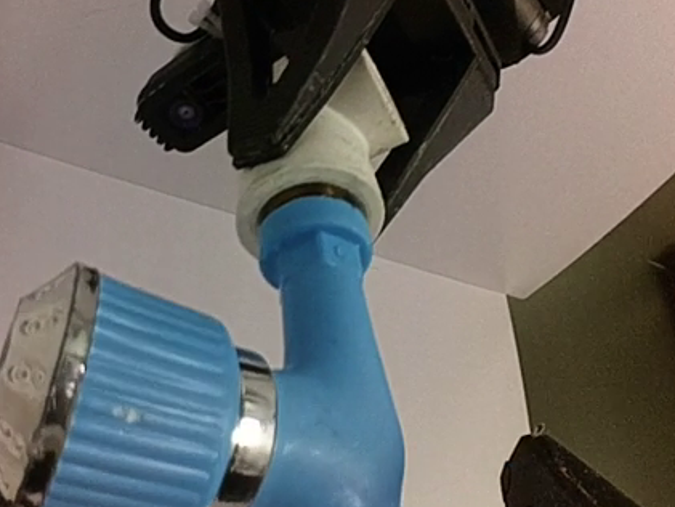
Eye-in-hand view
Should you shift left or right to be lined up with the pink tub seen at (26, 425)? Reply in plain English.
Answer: This photo doesn't show any pink tub.
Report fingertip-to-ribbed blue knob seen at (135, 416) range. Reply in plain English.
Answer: The fingertips are 1.8 inches from the ribbed blue knob seen at (135, 416).
